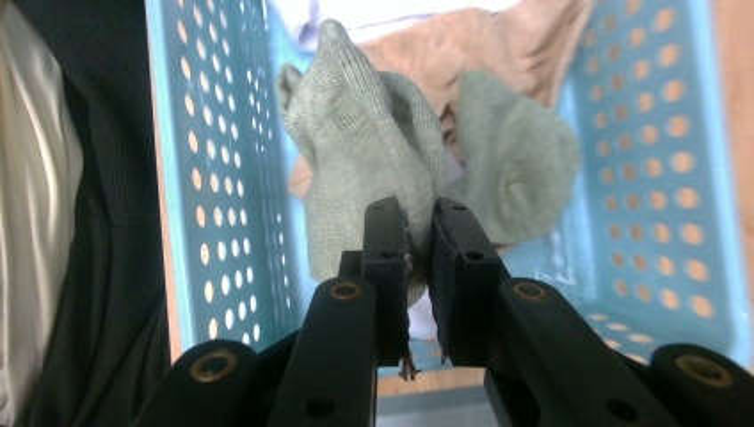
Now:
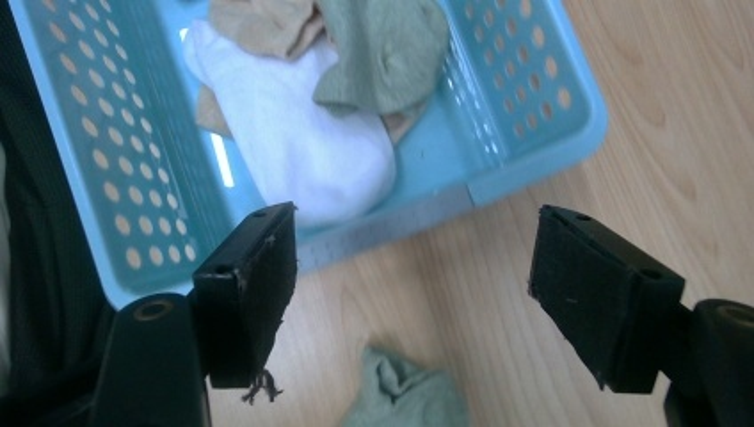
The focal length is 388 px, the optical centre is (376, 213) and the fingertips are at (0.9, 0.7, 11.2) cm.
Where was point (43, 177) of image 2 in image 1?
[116, 195]
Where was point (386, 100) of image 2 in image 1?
[498, 230]
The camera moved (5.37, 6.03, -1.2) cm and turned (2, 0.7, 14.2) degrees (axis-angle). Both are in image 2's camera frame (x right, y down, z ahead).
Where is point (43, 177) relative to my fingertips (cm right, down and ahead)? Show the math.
In image 1: (116, 195)
Lens distortion: small
With the camera's turn undone = (116, 195) rotated by (-2, -0.7, -14.2) degrees = (114, 274)
Disparity in y = 274 - 177 = 97 px
Pixels from centre = 274 - 213 = 61 px
Depth = (focal length * move down - pixels from centre * move ahead) / disparity = (388 * 6.03 - 61 * (-1.2)) / 97 = (2339.64 - (-73.2)) / 97 = 2412.84 / 97 = 24.9 cm
Right of the camera ≈ -21.6 cm
Down from the camera ≈ -2.3 cm
From the fingertips = (right, down, depth) - fingertips = (-21.6, -2.3, 24.9) - (0.9, 0.7, 11.2) = (-22.5, -3.0, 13.7) cm
Would closing now pinch that exact spot? no
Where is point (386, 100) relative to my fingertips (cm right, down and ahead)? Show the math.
In image 1: (498, 230)
Lens distortion: small
With the camera's turn undone = (498, 230) rotated by (-2, -0.7, -14.2) degrees = (495, 214)
Disparity in y = 214 - 100 = 114 px
Pixels from centre = 214 - 213 = 1 px
Depth = (focal length * move down - pixels from centre * move ahead) / disparity = (388 * 6.03 - 1 * (-1.2)) / 114 = (2339.64 - (-1.2)) / 114 = 2340.84 / 114 = 20.5 cm
Right of the camera = (x - centre x) * depth / focal length = (386 - 376) * 20.5 / 388 = 0.5 cm
Down from the camera = (y - centre y) * depth / focal length = (100 - 213) * 20.5 / 388 = -6.0 cm
From the fingertips = (right, down, depth) - fingertips = (0.5, -6.0, 20.5) - (0.9, 0.7, 11.2) = (-0.4, -6.7, 9.3) cm
Would closing now pinch that exact spot? no
